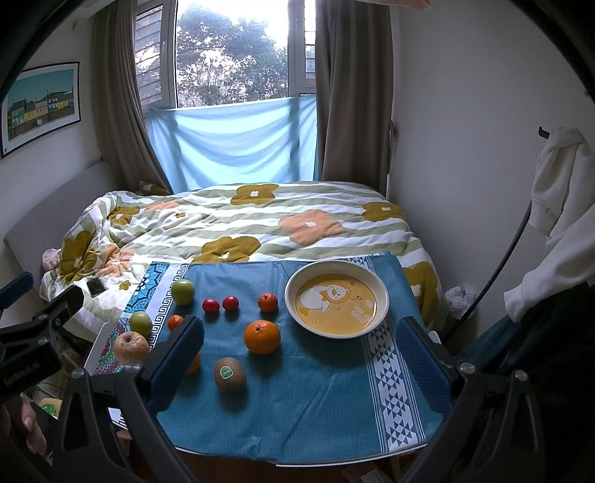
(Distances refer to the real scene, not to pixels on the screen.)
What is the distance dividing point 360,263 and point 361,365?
0.259 meters

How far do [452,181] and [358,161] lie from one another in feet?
2.585

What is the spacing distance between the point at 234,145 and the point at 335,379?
5.392 feet

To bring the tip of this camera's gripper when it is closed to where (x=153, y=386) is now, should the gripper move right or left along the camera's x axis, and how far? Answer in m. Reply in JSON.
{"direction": "left", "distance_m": 0.053}

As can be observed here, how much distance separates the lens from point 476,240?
2.381 feet

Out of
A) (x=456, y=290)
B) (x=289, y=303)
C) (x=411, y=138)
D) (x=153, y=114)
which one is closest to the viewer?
(x=289, y=303)

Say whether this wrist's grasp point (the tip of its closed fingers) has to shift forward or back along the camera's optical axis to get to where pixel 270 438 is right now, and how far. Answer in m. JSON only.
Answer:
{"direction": "forward", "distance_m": 0.111}

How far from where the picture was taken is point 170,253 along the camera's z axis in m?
0.910

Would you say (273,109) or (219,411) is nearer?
(219,411)

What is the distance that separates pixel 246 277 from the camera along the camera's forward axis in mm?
513

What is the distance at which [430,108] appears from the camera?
869mm

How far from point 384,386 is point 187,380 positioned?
0.323 metres

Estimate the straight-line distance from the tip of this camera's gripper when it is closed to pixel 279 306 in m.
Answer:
0.323

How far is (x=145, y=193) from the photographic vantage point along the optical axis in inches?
57.91

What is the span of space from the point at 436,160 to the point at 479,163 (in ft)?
1.003

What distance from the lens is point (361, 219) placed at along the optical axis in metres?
1.078

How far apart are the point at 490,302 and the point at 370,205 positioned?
798 mm

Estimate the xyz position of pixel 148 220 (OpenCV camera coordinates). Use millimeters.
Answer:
(-849, -190, 1084)

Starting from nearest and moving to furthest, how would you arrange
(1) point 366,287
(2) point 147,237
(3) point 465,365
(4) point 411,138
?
(3) point 465,365 < (1) point 366,287 < (2) point 147,237 < (4) point 411,138

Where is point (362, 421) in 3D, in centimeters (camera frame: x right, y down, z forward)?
(9.3, 24.5, 25.8)

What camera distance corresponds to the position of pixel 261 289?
1.579 feet

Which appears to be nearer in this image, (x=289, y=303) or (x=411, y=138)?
(x=289, y=303)

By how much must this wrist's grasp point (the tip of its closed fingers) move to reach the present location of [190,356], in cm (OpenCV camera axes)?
(-5.2, 1.2, -3.7)

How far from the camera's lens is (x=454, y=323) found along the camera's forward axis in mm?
749

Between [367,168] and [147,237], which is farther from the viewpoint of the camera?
[367,168]

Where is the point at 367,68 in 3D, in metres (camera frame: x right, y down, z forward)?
(0.461, -1.234, 1.092)

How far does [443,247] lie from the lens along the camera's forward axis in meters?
0.967
